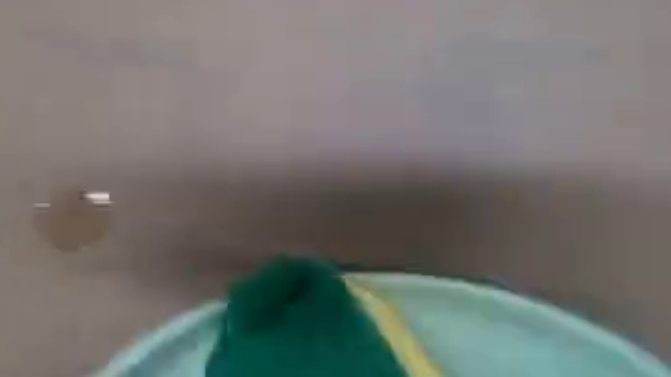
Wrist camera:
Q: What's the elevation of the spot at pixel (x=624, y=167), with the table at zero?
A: roughly 0 millimetres
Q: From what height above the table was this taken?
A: roughly 163 millimetres
